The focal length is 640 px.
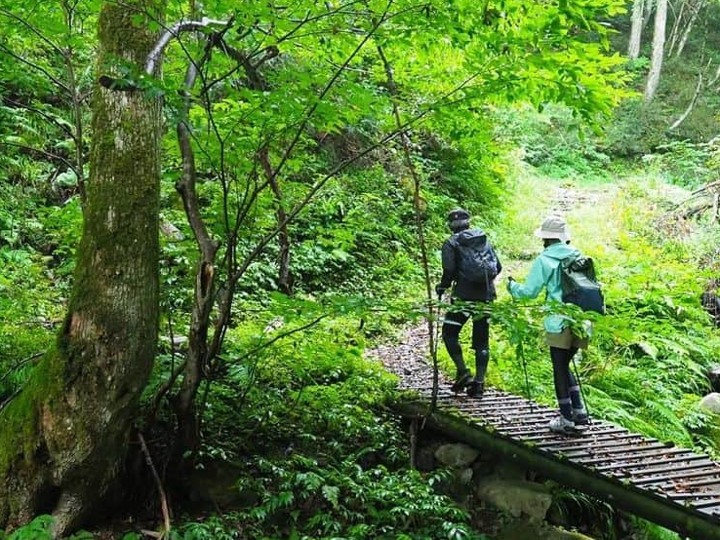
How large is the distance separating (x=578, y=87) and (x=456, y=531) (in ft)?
11.7

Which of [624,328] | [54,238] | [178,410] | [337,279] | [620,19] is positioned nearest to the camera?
[624,328]

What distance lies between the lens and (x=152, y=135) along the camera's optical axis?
4978 millimetres

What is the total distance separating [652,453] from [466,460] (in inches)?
63.8

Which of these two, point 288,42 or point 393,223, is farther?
point 393,223

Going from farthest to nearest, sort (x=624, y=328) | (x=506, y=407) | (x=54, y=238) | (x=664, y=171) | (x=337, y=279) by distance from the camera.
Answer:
(x=664, y=171) > (x=337, y=279) > (x=54, y=238) > (x=506, y=407) > (x=624, y=328)

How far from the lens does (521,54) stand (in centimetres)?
439

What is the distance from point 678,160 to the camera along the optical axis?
20593 millimetres

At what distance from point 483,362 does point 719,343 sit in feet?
17.1

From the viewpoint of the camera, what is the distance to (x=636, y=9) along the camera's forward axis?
2569cm

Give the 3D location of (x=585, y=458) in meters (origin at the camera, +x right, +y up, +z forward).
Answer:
(1.85, -1.53, 5.34)

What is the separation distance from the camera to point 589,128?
4651 millimetres

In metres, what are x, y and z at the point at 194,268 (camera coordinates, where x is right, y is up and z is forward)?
(-1.52, 0.02, 5.95)

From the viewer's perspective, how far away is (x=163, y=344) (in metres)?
6.35

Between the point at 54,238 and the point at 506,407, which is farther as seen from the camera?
the point at 54,238

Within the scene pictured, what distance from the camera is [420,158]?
47.4 feet

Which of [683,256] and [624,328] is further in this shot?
[683,256]

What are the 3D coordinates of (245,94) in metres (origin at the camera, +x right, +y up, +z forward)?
(-0.82, 1.27, 4.55)

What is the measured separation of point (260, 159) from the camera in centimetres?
533

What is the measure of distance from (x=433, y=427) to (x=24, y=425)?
358cm

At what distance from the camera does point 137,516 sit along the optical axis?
5.31 metres

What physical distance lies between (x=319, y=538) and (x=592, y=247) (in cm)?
919

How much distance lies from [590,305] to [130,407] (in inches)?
151
